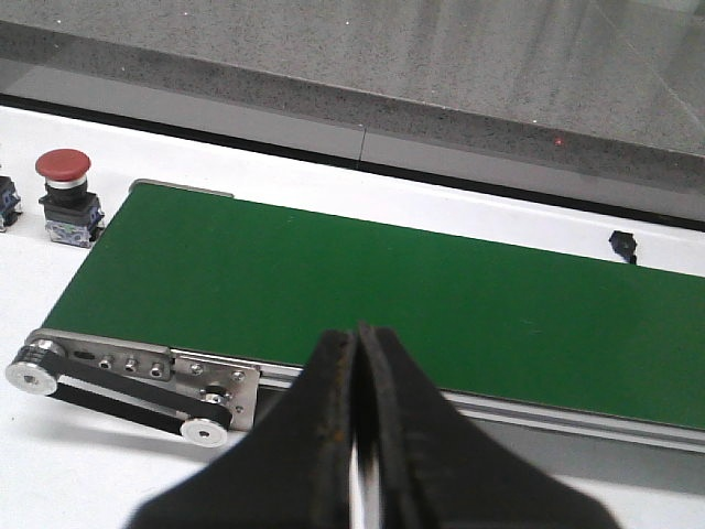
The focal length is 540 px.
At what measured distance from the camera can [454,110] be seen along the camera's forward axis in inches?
21.96

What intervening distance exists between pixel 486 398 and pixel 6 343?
328 mm

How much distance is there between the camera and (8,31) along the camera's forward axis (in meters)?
0.547

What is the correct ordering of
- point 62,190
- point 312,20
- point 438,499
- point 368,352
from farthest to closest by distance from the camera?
point 312,20
point 62,190
point 368,352
point 438,499

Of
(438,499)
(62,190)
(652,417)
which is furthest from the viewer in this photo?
(62,190)

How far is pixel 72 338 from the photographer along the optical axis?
12.15 inches

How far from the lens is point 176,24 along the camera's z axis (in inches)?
23.61

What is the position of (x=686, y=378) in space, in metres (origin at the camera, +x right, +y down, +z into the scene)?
(0.222, 0.092, 0.362)

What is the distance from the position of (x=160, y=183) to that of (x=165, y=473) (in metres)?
0.216

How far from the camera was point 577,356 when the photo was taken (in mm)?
362

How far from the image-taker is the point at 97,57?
0.559 meters

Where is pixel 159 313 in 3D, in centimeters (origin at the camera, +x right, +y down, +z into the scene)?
(-12.0, 4.5, 33.4)

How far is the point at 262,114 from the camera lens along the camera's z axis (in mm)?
587

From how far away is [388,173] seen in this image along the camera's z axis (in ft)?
2.051

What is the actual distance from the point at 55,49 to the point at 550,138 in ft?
1.701

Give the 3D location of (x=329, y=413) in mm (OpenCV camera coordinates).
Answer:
(-3, 26, 80)

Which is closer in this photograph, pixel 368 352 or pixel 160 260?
pixel 368 352

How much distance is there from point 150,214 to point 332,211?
0.200 metres

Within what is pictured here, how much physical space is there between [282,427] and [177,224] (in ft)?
1.132

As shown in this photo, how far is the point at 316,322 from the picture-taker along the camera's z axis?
1.147 feet

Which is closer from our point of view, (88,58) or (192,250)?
(192,250)

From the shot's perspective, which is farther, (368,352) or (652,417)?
(652,417)

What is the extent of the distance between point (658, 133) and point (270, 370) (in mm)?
504
